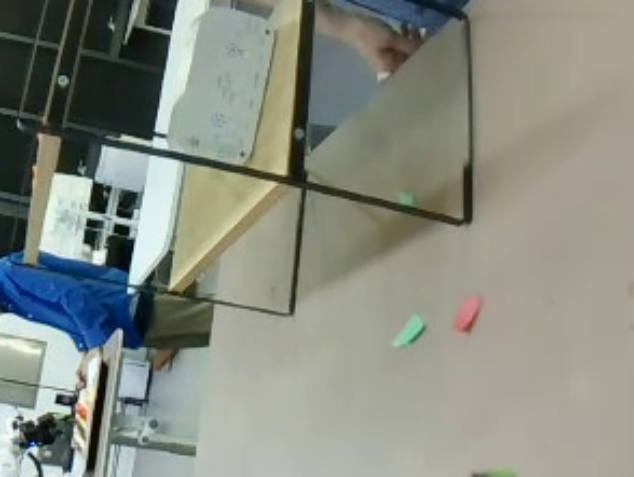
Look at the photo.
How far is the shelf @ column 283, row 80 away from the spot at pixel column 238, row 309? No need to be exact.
63 cm

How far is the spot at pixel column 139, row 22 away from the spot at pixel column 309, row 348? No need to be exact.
359 cm

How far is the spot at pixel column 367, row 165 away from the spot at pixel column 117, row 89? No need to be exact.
349 cm

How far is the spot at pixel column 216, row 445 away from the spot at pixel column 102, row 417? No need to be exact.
134 cm

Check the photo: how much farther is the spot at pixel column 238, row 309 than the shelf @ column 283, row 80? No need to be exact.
57 cm

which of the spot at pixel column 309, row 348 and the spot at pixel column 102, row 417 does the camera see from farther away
the spot at pixel column 102, row 417

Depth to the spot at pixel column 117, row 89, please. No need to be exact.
406 cm

